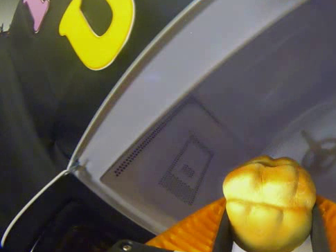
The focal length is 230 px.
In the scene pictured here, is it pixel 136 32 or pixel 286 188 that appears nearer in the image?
pixel 286 188

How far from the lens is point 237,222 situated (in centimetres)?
11.2

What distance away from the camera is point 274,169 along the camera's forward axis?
120 mm

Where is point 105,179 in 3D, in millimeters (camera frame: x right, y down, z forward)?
(-56, 49, 181)

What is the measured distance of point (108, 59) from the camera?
22.63 inches

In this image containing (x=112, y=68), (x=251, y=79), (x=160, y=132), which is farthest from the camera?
(x=112, y=68)

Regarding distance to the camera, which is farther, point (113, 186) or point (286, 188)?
point (113, 186)

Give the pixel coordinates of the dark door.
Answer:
[51,227]

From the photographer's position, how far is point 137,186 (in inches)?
7.98

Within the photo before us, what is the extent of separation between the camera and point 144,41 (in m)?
0.499

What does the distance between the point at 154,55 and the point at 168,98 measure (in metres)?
0.026

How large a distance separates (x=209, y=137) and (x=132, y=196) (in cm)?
20.1

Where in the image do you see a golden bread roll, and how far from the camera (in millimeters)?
(270, 206), 106 millimeters

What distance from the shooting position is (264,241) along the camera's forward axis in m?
0.101

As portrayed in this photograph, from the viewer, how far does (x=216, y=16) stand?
0.288ft

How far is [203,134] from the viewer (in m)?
0.355

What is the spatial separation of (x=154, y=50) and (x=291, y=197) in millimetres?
114

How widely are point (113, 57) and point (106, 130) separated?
469 mm

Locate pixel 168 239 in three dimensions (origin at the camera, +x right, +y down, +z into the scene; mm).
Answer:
(-6, 62, 99)
